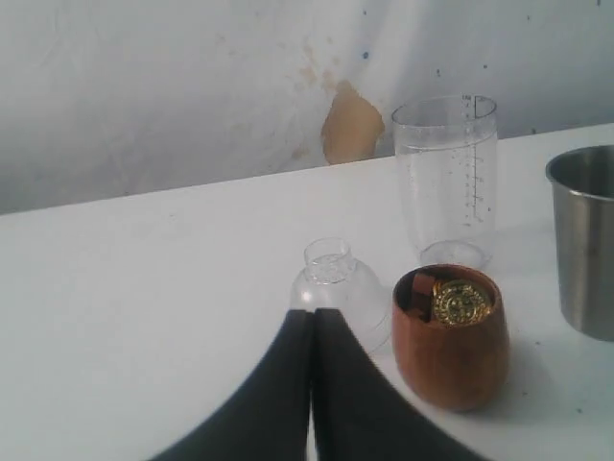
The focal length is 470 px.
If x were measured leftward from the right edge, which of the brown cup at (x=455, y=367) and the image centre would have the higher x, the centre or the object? the centre
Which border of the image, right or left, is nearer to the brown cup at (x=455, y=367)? right
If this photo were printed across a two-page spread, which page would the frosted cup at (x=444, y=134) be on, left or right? right
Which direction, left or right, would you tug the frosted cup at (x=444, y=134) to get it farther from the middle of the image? right
